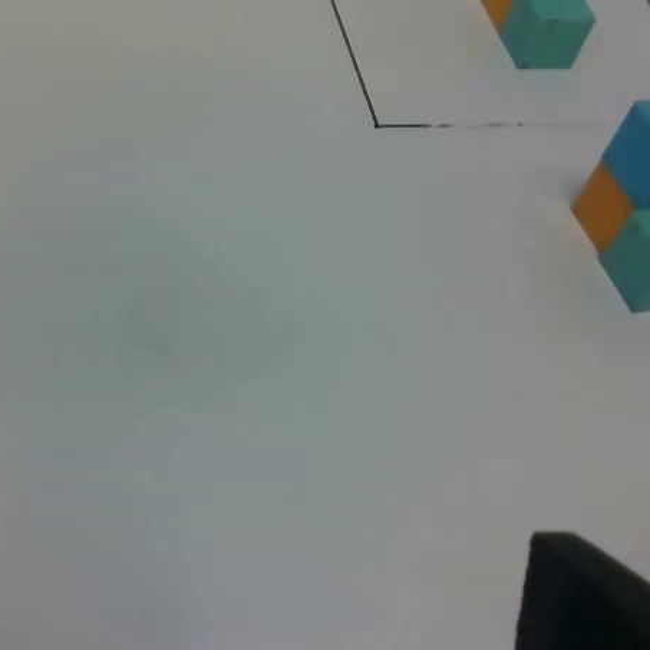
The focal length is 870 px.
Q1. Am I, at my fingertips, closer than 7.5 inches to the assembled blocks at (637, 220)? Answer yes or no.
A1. no

